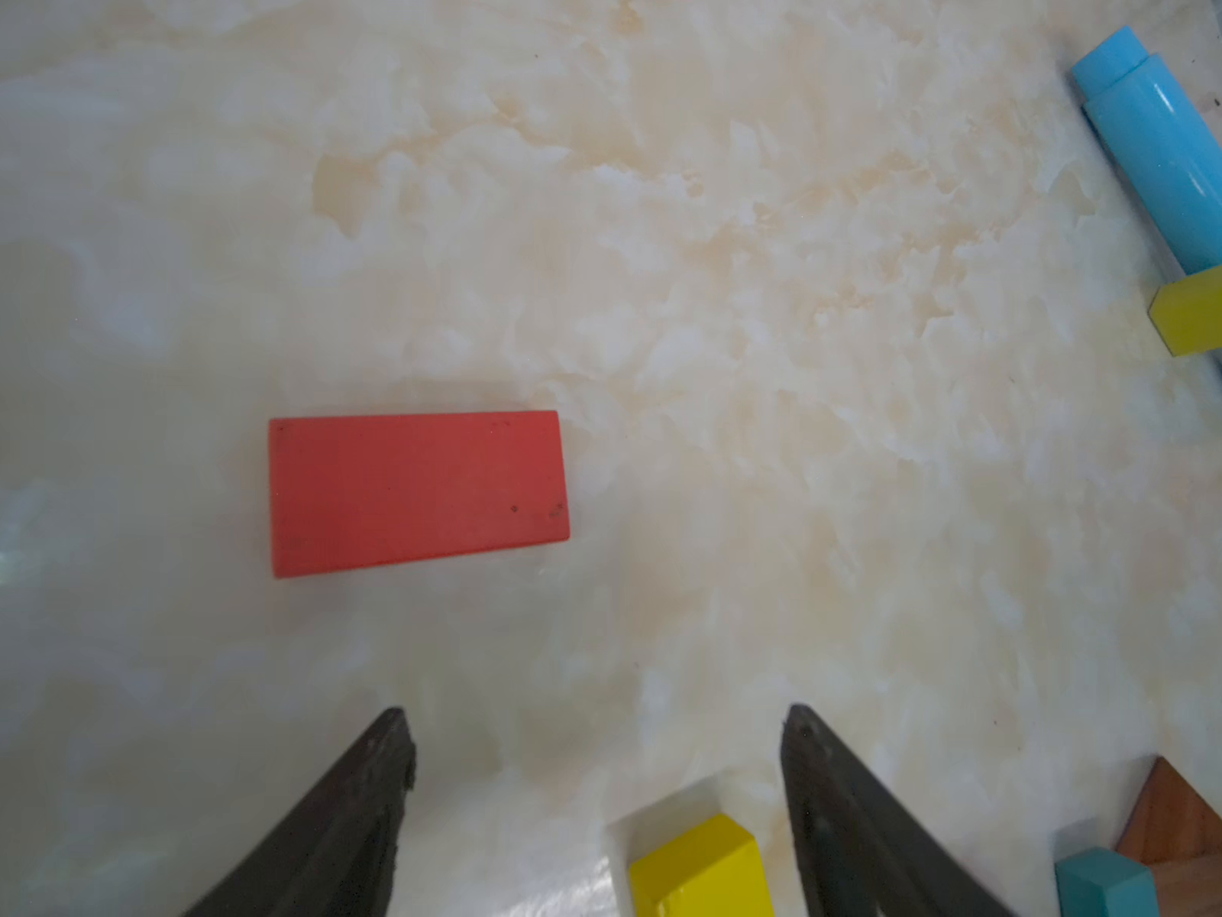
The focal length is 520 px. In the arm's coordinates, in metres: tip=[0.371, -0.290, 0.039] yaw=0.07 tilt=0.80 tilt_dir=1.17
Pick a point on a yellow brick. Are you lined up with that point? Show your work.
Yellow brick: at (699, 864)
Spot straight below the gripper: (543, 698)
Offset right in the picture ≈ 0.036 m
Offset up in the picture ≈ -0.036 m
Picture right, in the arm's axes = (cos(yaw), sin(yaw)) = (cos(0.07), sin(0.07)) = (0.998, 0.070)
Picture up, in the arm's axes = (-sin(yaw), cos(yaw)) = (-0.070, 0.998)
Move = offset right × picture right + offset up × picture up = 0.036 × (0.998, 0.070) + (-0.036) × (-0.070, 0.998) = (0.038, -0.033) m
Goal = tip + move = (0.371, -0.290) + (0.038, -0.033) = (0.409, -0.323) m
Length of the move = √(0.038² + (-0.033)²) = 0.050 m
Lined up (within 0.02 m)? 0.050 ≥ 0.02, so no
